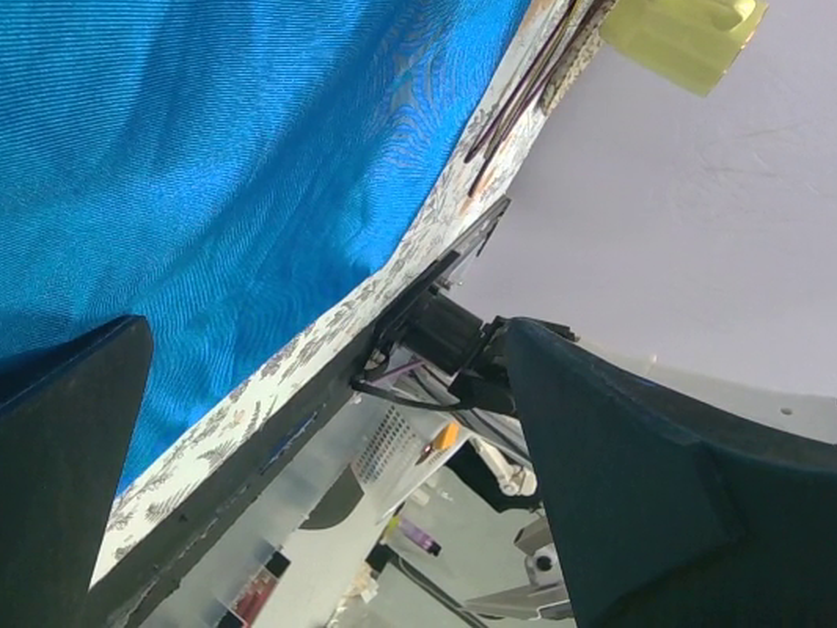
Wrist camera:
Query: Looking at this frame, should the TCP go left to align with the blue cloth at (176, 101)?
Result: Yes
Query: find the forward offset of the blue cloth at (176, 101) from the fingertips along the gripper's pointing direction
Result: 1.3 cm
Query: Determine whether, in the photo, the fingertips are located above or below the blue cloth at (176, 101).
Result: Below
